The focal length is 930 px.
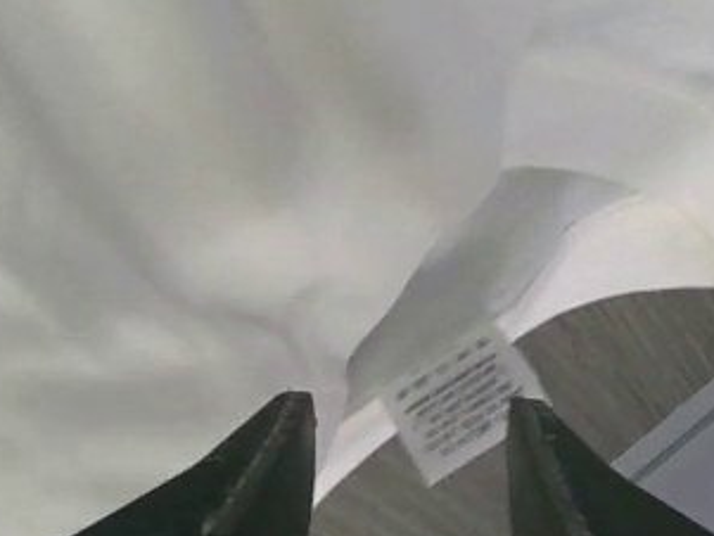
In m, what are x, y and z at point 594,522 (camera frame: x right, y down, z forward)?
(0.023, 0.025, 0.088)

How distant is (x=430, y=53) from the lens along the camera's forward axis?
18.0 centimetres

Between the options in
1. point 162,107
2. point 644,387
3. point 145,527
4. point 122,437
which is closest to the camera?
point 145,527

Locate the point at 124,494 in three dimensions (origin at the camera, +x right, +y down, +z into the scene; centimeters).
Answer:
(-5.2, 5.1, 21.2)

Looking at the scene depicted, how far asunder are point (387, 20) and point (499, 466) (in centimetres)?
13.6

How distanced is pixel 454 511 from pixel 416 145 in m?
0.118

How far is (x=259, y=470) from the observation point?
4.14 inches

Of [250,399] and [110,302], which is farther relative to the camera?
[250,399]

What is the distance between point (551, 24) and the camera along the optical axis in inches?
7.36

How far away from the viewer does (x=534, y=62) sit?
0.625ft

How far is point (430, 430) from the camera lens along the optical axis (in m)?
0.191

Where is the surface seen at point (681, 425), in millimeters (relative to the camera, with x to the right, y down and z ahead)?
(118, 57, 327)

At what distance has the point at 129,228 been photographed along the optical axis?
0.176 meters

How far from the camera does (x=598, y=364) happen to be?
250mm

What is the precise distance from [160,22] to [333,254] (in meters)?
0.062

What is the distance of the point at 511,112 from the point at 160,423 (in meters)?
0.101

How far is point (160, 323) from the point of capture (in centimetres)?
19.1

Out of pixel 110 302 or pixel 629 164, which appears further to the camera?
pixel 629 164

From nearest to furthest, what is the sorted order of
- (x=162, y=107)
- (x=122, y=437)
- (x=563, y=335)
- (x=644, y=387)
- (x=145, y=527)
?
(x=145, y=527) → (x=162, y=107) → (x=122, y=437) → (x=563, y=335) → (x=644, y=387)

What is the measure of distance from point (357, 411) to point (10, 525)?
0.264 feet

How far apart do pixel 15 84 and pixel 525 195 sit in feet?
0.355

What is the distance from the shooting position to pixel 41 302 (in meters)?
0.178

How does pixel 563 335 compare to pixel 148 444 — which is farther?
pixel 563 335
